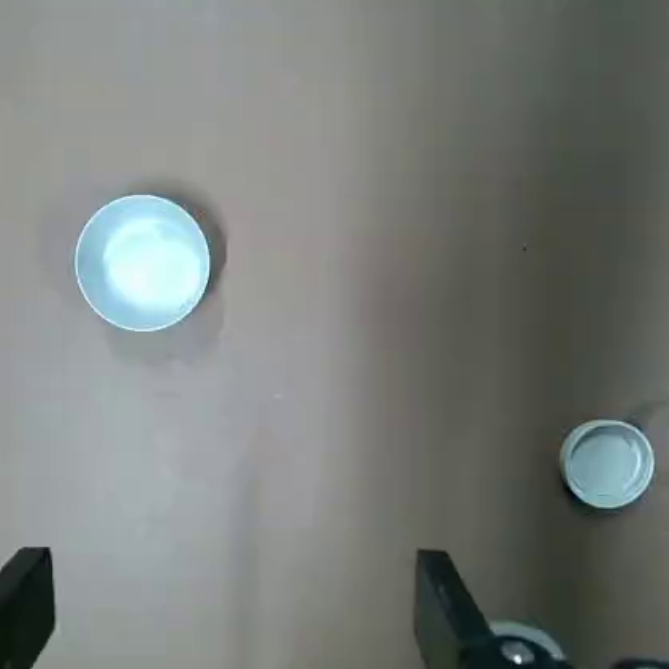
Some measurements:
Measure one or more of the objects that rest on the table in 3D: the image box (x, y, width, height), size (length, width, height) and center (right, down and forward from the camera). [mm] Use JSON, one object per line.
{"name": "light blue bowl", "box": [75, 195, 136, 136], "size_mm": [120, 120, 24], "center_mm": [-177, -66, 564]}

